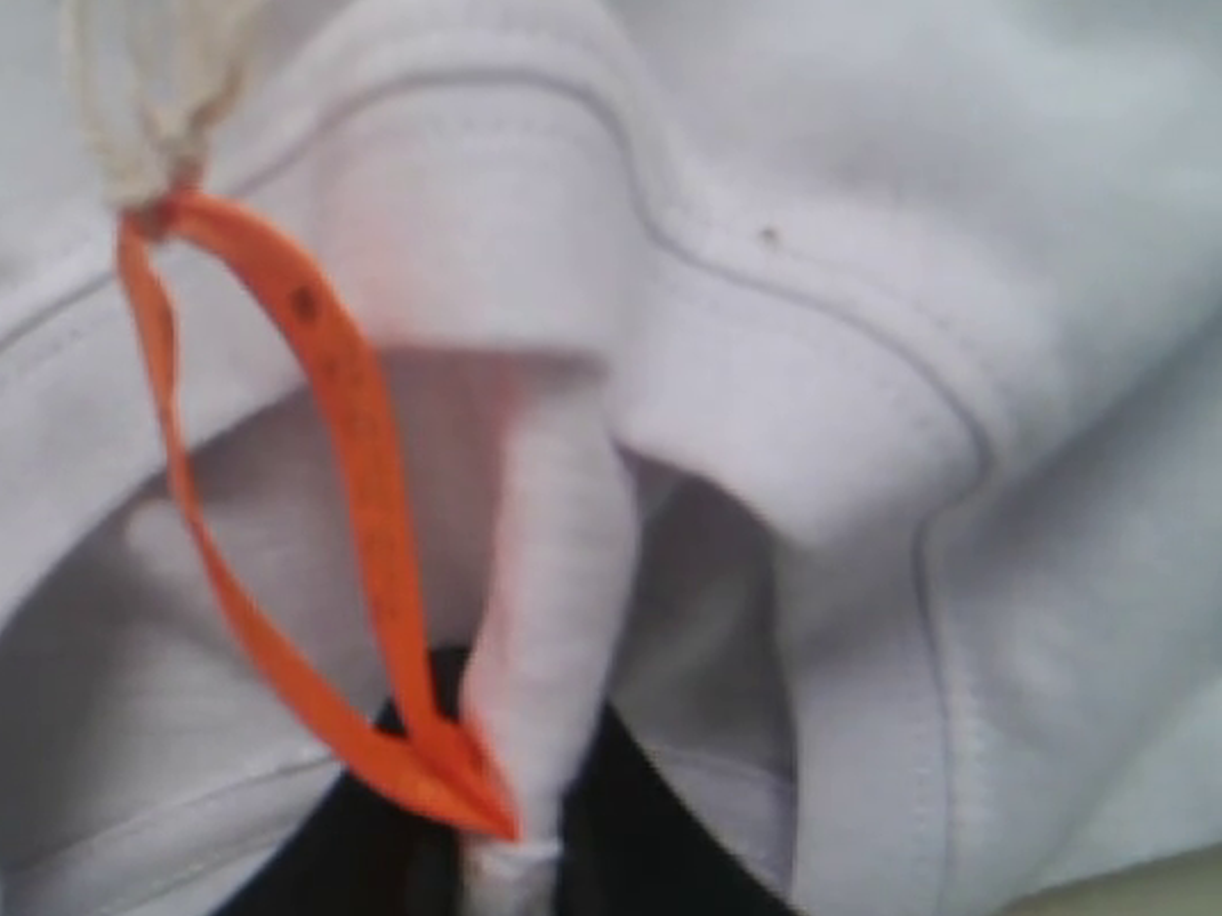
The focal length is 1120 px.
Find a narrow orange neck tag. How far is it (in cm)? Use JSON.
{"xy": [432, 770], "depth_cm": 8.9}
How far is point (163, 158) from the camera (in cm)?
9.9
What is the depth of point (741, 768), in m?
0.128
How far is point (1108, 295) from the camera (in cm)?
10.5
